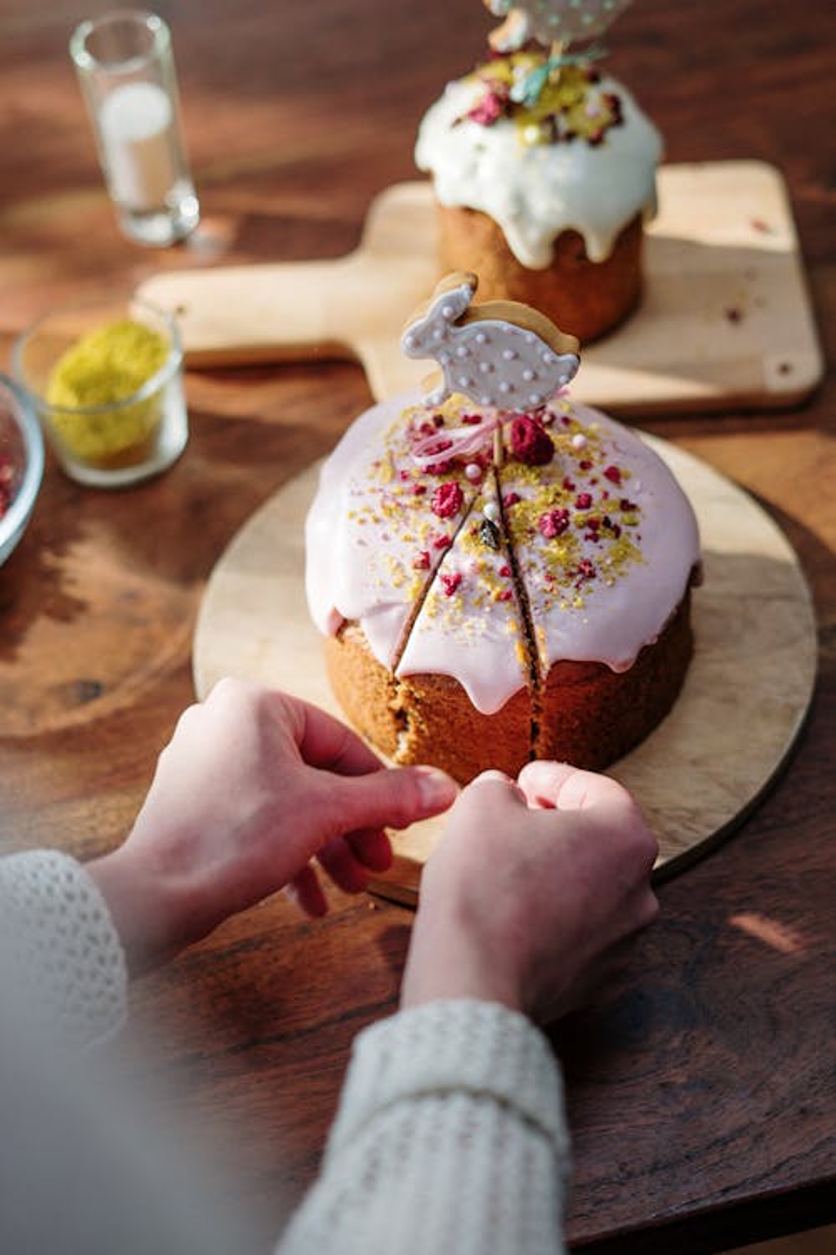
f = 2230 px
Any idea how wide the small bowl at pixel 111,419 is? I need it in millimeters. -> Around 75 millimeters
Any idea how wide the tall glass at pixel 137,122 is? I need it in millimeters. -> Around 46 millimeters
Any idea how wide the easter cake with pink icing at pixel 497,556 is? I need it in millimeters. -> Around 161 millimeters
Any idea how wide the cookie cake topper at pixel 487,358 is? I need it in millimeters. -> Around 74 millimeters
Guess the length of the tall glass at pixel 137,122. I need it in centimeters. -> Around 12.6 centimeters
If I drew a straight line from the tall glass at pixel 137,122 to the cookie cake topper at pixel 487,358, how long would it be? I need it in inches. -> Around 14.7 inches
